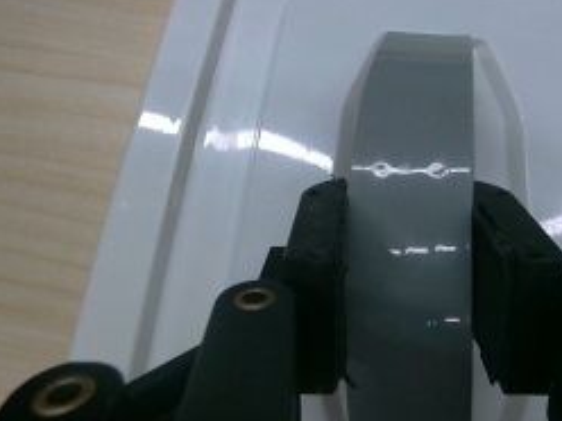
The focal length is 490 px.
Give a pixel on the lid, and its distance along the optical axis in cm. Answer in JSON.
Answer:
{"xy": [220, 143], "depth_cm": 14.9}

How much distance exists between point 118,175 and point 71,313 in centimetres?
4.0

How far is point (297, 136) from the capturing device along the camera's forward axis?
0.147m

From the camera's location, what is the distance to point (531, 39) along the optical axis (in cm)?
14.8

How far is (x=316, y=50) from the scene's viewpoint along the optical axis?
157 mm

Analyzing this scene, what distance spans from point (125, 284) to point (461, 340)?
96 mm

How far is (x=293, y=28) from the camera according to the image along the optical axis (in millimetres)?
161

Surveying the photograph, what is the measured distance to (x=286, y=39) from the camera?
159mm

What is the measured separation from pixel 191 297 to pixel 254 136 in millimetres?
49

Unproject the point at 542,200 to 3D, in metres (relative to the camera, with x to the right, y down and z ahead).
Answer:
(0.076, -0.003, 0.133)

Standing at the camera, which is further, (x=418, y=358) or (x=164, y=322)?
(x=164, y=322)

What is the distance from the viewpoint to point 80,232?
0.153m

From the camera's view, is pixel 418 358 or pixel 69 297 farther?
pixel 69 297

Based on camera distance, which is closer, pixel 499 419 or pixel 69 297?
pixel 499 419

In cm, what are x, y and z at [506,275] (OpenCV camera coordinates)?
(3.3, 0.9, 6.8)

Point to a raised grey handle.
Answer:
(413, 130)

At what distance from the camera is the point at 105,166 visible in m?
0.159

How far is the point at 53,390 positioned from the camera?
62mm

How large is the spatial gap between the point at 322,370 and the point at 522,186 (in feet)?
0.314
